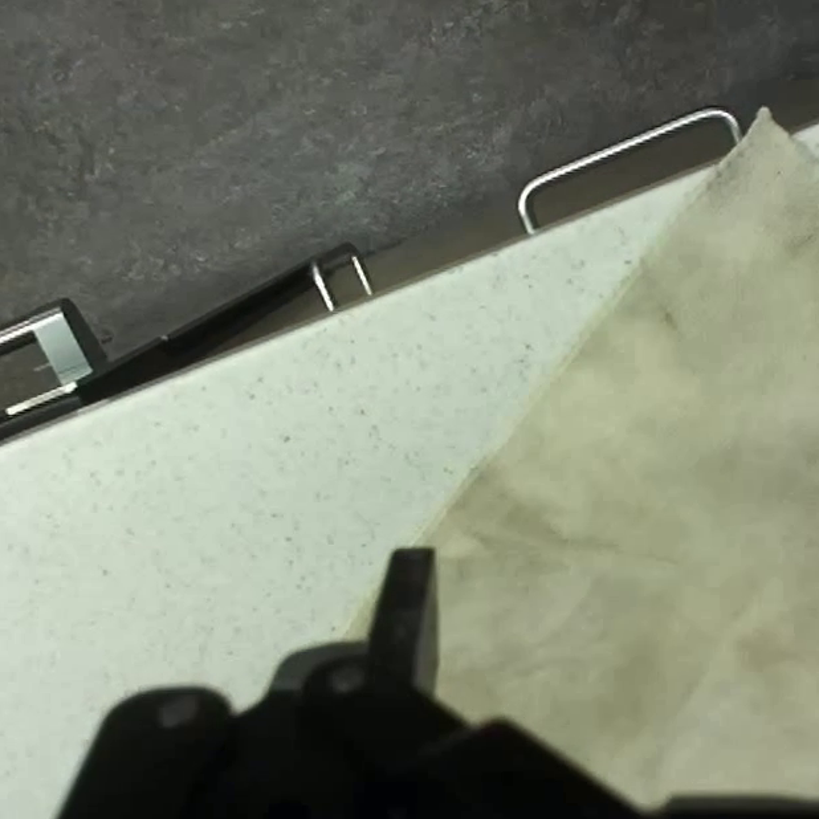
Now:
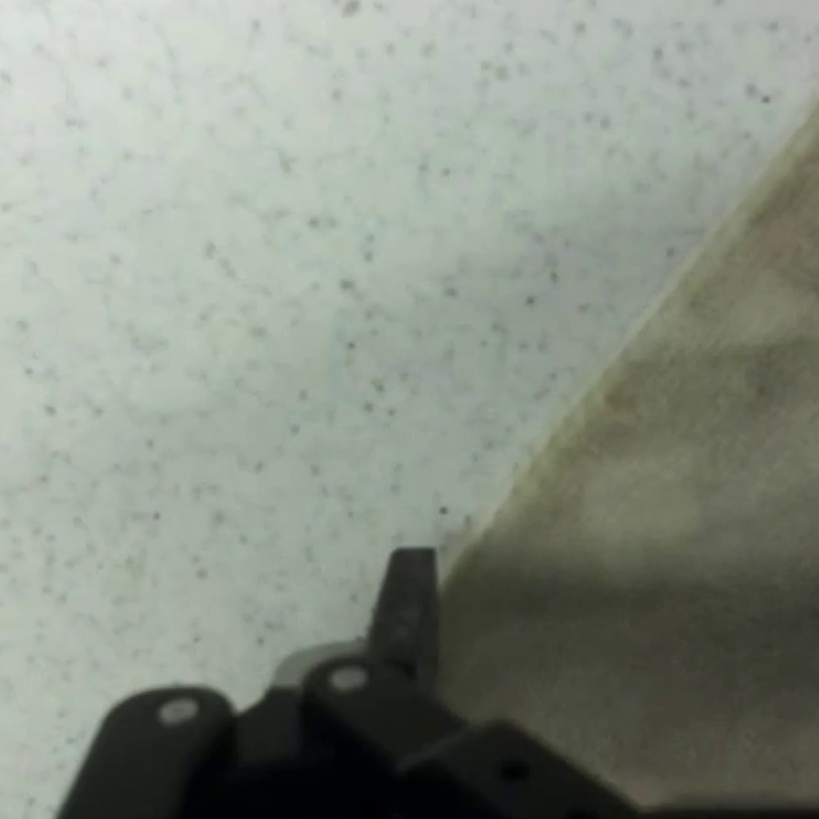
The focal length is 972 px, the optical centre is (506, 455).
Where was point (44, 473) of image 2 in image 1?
[165, 603]
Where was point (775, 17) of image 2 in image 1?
[452, 435]
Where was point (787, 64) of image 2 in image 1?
[459, 451]
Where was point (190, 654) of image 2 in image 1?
[227, 680]
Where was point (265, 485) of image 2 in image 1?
[258, 609]
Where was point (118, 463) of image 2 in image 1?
[196, 599]
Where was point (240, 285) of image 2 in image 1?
[246, 530]
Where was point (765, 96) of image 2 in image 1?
[451, 462]
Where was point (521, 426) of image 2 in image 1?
[364, 586]
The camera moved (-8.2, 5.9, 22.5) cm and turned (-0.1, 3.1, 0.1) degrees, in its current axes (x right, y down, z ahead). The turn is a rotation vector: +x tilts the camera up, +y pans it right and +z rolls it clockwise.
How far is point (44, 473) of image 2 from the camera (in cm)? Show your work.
In image 1: (165, 603)
Lens distortion: small
Corrected for the turn = (165, 603) rotated by (0.1, -3.1, -0.1) degrees = (105, 605)
Shift in y = 605 - 473 = 132 px
Pixels from centre = 605 - 455 = 150 px
Depth = (focal length * move down - pixels from centre * move ahead) / shift = (972 * 5.9 - 150 * 22.5) / 132 = (5734.8 - 3375) / 132 = 2359.8 / 132 = 17.9 cm
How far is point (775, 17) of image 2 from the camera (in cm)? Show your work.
In image 1: (452, 435)
Lens distortion: small
Corrected for the turn = (452, 435) rotated by (0.1, -3.1, -0.1) degrees = (399, 433)
Shift in y = 433 - 17 = 416 px
Pixels from centre = 433 - 455 = -22 px
Depth = (focal length * move down - pixels from centre * move ahead) / shift = (972 * 5.9 - (-22) * 22.5) / 416 = (5734.8 - (-495)) / 416 = 6229.8 / 416 = 15.0 cm
